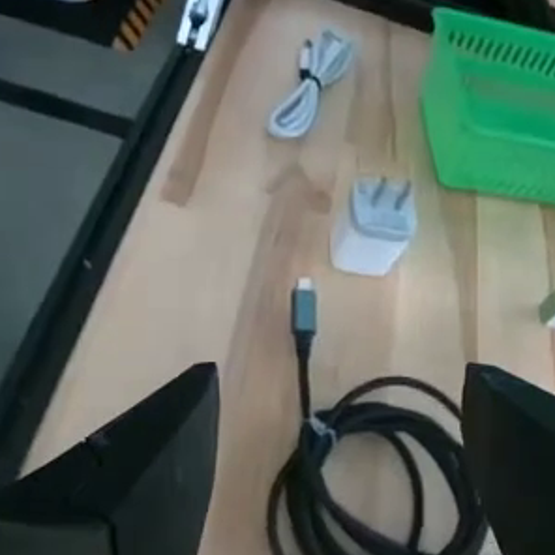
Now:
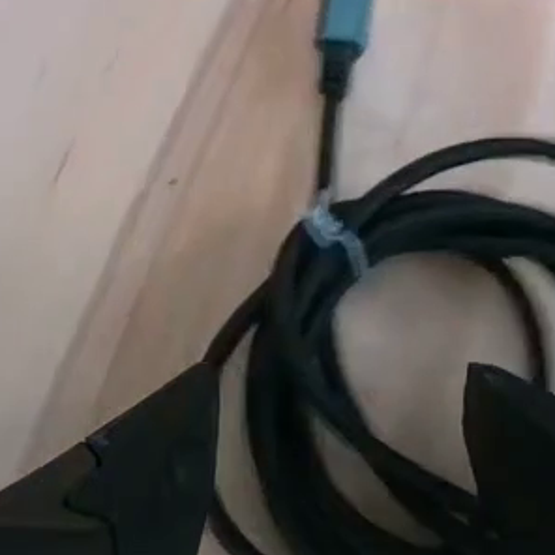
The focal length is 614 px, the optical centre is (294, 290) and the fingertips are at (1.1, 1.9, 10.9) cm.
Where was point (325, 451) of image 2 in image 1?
[331, 536]
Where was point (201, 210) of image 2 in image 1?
[247, 418]
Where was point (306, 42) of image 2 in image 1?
[286, 331]
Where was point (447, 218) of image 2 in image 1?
[372, 416]
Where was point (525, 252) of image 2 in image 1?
[404, 429]
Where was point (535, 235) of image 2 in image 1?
[406, 421]
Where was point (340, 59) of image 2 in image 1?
[305, 339]
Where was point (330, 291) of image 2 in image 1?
[324, 454]
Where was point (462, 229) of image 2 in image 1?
[377, 421]
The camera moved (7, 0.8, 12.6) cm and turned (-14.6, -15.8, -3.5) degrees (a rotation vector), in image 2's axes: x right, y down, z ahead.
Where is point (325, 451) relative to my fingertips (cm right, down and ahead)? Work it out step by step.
Match in image 1: (331, 536)
Lens distortion: small
Without the rotation = (331, 536) rotated by (14.6, 15.8, 3.5) degrees = (490, 382)
Disparity in x = 490 − 325 = 165 px
Pixels from centre = 490 − 294 = 196 px
Depth = (focal length × move right − pixels from centre × move ahead) / disparity = (614 × 7 − 196 × 12.6) / 165 = (4298 − 2469.6) / 165 = 1828.4 / 165 = 11.1 cm
Right of the camera = (x − centre x) × depth / focal length = (325 − 294) × 11.1 / 614 = 0.6 cm
Down from the camera = (y − centre y) × depth / focal length = (451 − 290) × 11.1 / 614 = 2.9 cm
From the fingertips = (right, down, depth) − fingertips = (0.6, 2.9, 11.1) − (1.1, 1.9, 10.9) = (-0.5, 1.0, 0.2) cm
Is that point where the fingertips would close? maybe
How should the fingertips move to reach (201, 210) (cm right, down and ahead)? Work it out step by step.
Match in image 1: (247, 418)
Lens distortion: small
Without the rotation = (247, 418) rotated by (14.6, 15.8, 3.5) degrees = (415, 262)
Disparity in x = 415 − 201 = 214 px
Pixels from centre = 415 − 294 = 121 px
Depth = (focal length × move right − pixels from centre × move ahead) / disparity = (614 × 7 − 121 × 12.6) / 214 = (4298 − 1524.6) / 214 = 2773.4 / 214 = 13.0 cm
Right of the camera = (x − centre x) × depth / focal length = (201 − 294) × 13.0 / 614 = -2.0 cm
Down from the camera = (y − centre y) × depth / focal length = (210 − 290) × 13.0 / 614 = -1.7 cm
From the fingertips = (right, down, depth) − fingertips = (-2.0, -1.7, 13.0) − (1.1, 1.9, 10.9) = (-3.1, -3.6, 2.1) cm
Is that point where the fingertips would close? no
